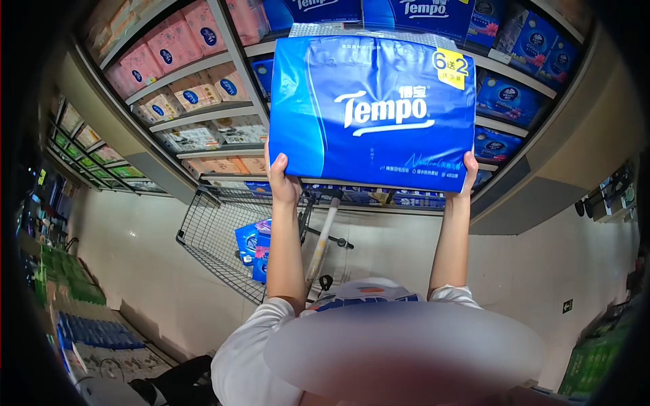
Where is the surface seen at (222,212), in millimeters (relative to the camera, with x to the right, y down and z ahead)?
(-710, 78, 1182)

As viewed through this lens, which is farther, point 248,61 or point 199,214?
point 199,214

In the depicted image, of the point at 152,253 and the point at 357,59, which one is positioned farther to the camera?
the point at 152,253

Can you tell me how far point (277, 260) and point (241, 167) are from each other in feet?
3.407

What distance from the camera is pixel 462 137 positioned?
266mm

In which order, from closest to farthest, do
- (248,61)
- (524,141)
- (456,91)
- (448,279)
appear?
(456,91)
(448,279)
(248,61)
(524,141)

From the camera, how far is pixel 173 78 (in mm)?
586

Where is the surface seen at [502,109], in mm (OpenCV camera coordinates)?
(674, -364, 580)

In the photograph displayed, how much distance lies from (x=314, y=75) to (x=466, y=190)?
1.017 ft

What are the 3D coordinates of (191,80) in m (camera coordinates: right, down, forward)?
(-0.632, -0.529, 0.644)

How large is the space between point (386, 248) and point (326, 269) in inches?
18.47

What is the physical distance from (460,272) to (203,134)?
1.294m

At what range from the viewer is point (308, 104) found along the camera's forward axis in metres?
0.281

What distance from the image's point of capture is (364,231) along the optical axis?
5.116 feet

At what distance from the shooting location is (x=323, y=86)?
27.3 cm

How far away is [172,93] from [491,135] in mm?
1513

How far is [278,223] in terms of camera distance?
0.382 metres

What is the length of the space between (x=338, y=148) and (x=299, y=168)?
69 mm

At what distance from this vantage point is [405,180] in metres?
0.307

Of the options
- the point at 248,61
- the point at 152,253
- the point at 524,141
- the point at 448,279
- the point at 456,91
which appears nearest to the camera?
the point at 456,91

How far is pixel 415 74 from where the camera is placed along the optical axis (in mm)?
249

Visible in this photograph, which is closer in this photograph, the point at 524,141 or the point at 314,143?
the point at 314,143

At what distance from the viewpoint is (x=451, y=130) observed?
0.869 ft
